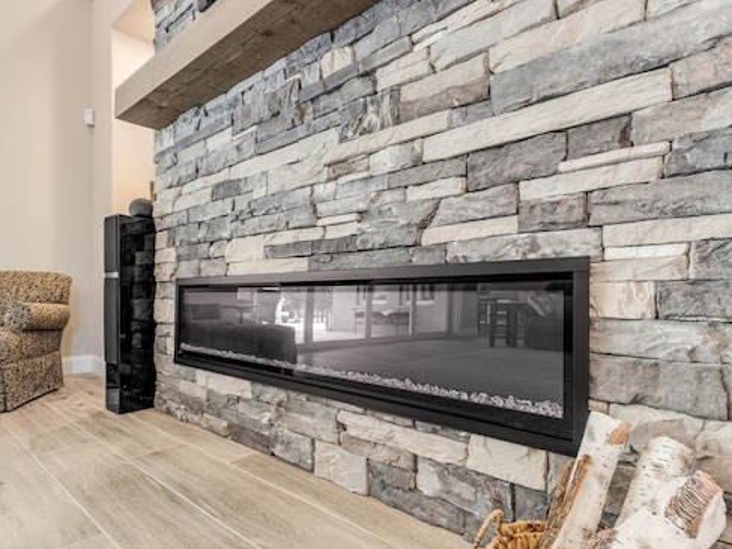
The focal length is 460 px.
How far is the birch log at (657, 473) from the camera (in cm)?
87.8
